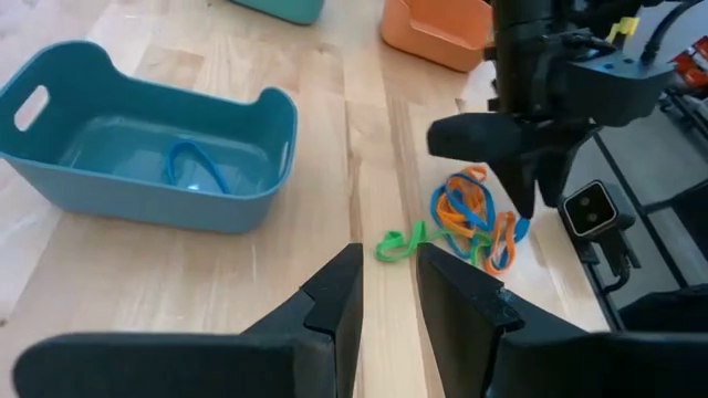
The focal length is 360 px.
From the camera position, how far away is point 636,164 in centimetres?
233.0

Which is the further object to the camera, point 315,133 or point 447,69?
point 447,69

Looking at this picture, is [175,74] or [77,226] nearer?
[77,226]

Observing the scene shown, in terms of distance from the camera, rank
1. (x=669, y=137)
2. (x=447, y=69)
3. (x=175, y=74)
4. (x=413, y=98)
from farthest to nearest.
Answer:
(x=669, y=137)
(x=447, y=69)
(x=413, y=98)
(x=175, y=74)

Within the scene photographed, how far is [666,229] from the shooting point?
2000 millimetres

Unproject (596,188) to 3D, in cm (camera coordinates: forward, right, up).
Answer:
(33.8, 22.8, 1.3)

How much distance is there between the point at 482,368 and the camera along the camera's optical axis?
2.54 inches

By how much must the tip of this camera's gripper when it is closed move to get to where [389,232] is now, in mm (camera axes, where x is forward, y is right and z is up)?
(177, 16, -5)

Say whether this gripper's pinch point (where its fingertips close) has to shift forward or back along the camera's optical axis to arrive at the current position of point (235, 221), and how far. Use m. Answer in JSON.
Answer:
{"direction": "forward", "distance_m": 0.114}

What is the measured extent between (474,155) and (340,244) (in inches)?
4.55

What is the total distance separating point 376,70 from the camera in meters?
0.421

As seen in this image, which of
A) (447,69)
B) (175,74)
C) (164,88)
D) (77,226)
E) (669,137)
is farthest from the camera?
(669,137)

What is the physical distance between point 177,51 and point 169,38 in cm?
2.1

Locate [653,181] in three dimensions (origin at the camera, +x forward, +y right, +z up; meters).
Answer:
(2.263, 1.892, 0.132)

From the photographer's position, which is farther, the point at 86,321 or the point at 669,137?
the point at 669,137

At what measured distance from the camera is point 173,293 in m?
0.214

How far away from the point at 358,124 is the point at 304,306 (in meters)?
0.304

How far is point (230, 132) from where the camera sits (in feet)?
0.923

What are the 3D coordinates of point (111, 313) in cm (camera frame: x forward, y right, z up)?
(19.8, -13.7, -6.2)

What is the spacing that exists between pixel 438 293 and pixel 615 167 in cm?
268.1

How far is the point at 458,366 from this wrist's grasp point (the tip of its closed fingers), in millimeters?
39

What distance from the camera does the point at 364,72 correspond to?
409 millimetres

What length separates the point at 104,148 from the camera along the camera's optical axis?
0.819 feet

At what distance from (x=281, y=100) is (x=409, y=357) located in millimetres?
198

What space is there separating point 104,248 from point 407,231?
0.212 metres

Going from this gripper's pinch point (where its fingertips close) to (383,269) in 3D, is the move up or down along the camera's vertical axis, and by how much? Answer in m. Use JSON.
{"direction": "down", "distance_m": 0.031}

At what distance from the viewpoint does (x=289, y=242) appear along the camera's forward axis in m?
0.257
